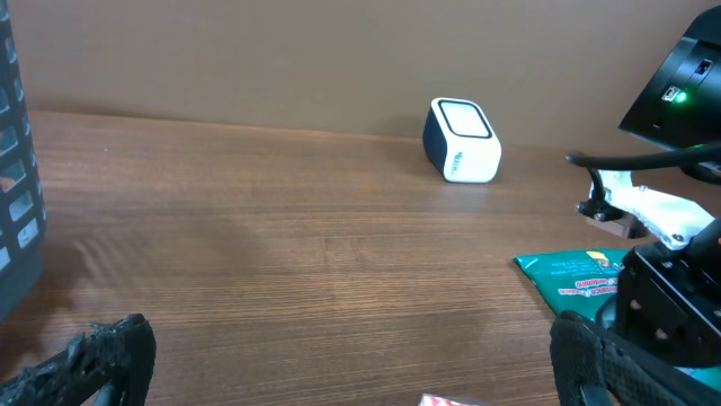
pixel (54,118) / pixel (514,132) distance (cm): 74.0
lens-to-pixel (174,215) distance (cm): 36.9
larger camera distance pixel (599,102) or pixel (63,74): pixel (599,102)
spatial distance pixel (599,102) to pixel (140,55) (cm): 78.8
depth to pixel (514,132) (cm): 69.5
est. distance pixel (63,74) to pixel (174,215) (cm): 32.1
depth of pixel (54,118) (cm): 49.6
